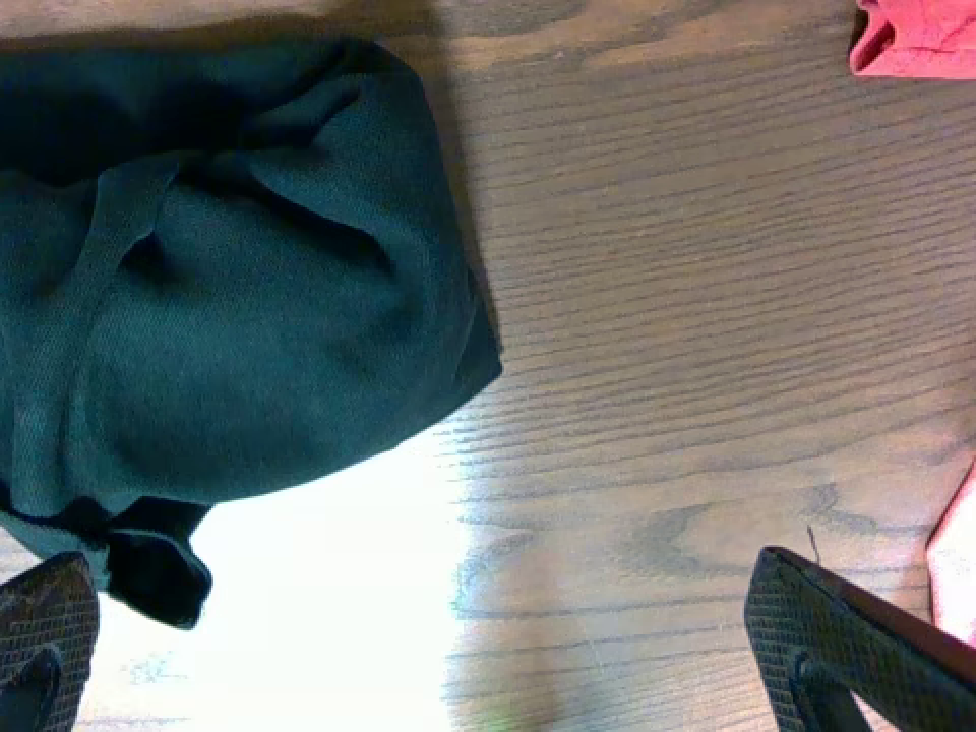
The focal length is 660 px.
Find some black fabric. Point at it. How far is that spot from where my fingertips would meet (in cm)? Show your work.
Where the fingertips would meet: at (415, 605), depth ≈ 9.5 cm
Black fabric: at (127, 303), depth ≈ 16.1 cm
Ahead = object depth - fingertip depth = 16.1 - 9.5 = 6.6 cm
Right of the fingertips ≈ -7.1 cm
Down from the fingertips ≈ -4.9 cm
Straight-line distance = √(ahead² + right² + down²) = √(6.6² + (-7.1)² + (-4.9)²) = 10.9 cm
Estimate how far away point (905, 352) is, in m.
0.261
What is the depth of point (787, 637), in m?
0.082
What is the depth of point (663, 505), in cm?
28.3
